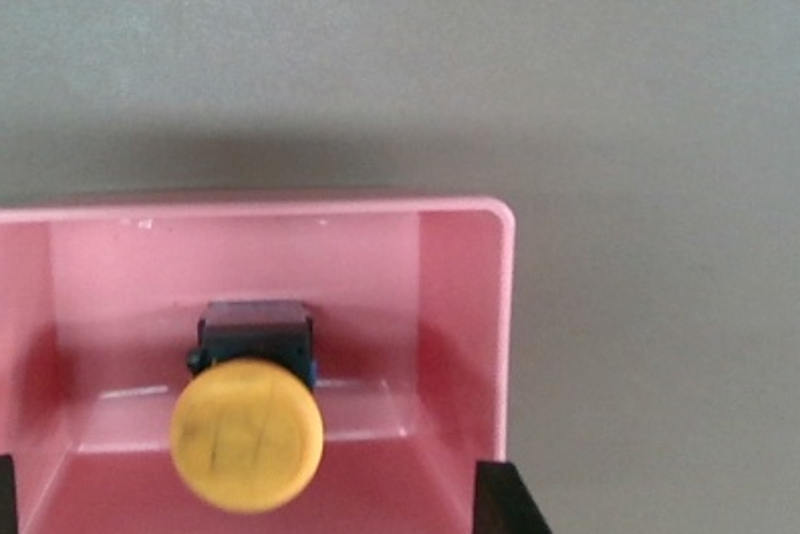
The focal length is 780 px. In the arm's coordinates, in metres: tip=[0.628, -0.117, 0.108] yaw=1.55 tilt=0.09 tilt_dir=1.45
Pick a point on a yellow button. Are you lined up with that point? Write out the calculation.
Yellow button: at (246, 434)
Where the gripper would land: (247, 422)
Gap right in the picture ~ 0.000 m
Gap up in the picture ~ -0.003 m
Picture right, in the arm's axes = (cos(yaw), sin(yaw)) = (cos(1.55), sin(1.55)) = (0.021, 1.000)
Picture up, in the arm's axes = (-sin(yaw), cos(yaw)) = (-1.000, 0.021)
Move = gap right * picture right + gap up * picture up = 0.000 * (0.021, 1.000) + (-0.003) * (-1.000, 0.021) = (0.003, 0.000) m
Target = tip + move = (0.628, -0.117) + (0.003, 0.000) = (0.631, -0.117) m
Distance to move = sqrt(0.003**2 + 0.000**2) = 0.003 m
Lined up (within 0.02 m)? 0.003 < 0.02, so yes
